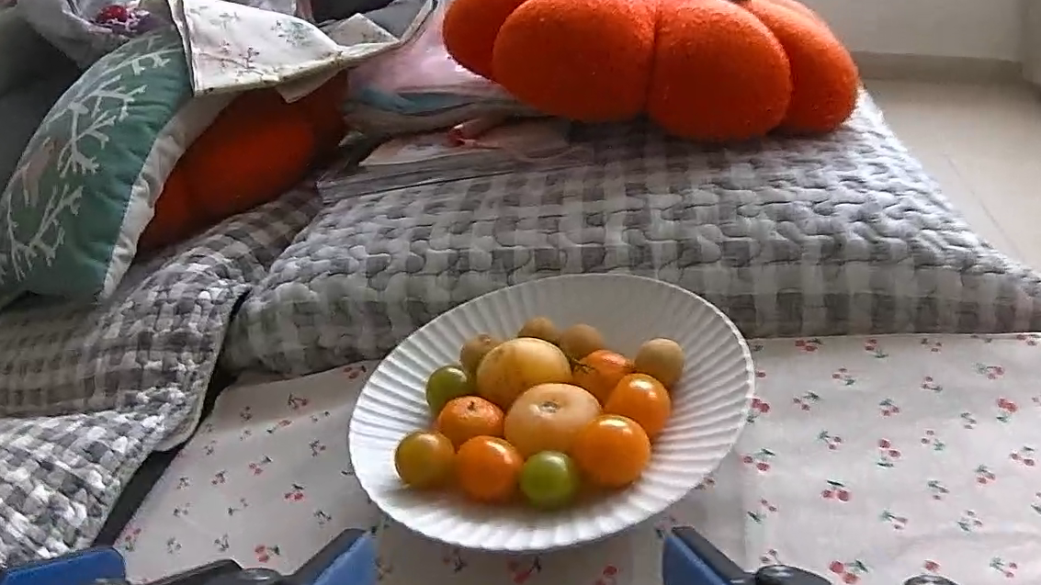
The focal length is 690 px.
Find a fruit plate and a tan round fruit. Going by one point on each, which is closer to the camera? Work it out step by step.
Fruit plate: pixel (633, 311), depth ≈ 40.2 cm
Tan round fruit: pixel (547, 415), depth ≈ 32.8 cm
Depths: 32.8 < 40.2
Answer: tan round fruit
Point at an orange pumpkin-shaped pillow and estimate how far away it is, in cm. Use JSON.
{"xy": [587, 38], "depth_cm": 44.5}
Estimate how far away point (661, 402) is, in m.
0.33
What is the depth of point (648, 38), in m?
0.45
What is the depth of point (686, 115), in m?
0.46
